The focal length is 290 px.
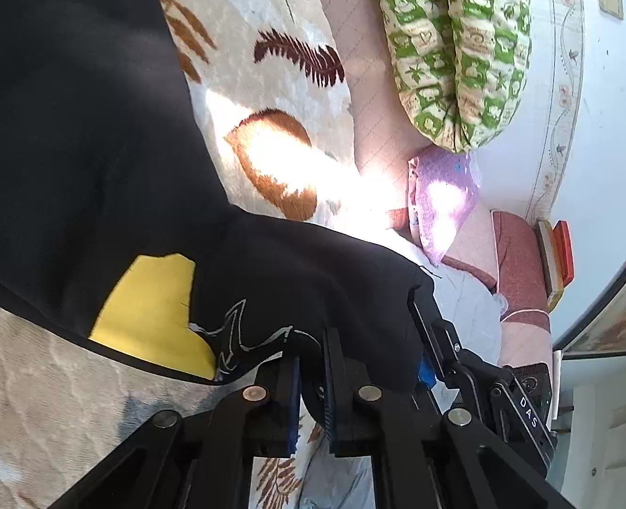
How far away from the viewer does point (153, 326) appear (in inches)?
4.90

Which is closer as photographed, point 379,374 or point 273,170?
point 379,374

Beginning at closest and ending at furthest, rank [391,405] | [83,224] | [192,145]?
[391,405]
[83,224]
[192,145]

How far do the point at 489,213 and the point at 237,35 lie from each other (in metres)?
0.903

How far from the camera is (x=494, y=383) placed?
0.117 metres

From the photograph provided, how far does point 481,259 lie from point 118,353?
0.794 metres

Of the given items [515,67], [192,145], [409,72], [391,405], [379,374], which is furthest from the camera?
[409,72]

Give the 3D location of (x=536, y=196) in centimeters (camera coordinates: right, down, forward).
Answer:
(73.3, -19.3, 73.7)

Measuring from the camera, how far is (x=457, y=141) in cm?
33.7

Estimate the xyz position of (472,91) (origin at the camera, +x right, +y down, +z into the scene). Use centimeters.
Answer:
(19.3, -19.7, 27.2)

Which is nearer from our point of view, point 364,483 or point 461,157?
point 364,483

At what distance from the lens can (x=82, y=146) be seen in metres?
0.085

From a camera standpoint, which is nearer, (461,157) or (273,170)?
(273,170)

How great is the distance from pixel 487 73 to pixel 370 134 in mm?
242

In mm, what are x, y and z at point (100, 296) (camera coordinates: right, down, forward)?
(-92, 18, 101)

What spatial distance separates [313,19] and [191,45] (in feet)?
0.789

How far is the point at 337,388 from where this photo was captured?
8.2cm

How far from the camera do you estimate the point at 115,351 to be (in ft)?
0.354

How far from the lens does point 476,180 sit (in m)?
0.680

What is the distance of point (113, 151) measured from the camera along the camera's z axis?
99mm

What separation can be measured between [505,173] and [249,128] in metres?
0.828

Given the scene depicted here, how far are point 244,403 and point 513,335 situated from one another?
72.1 centimetres

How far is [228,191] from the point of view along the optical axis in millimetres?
195
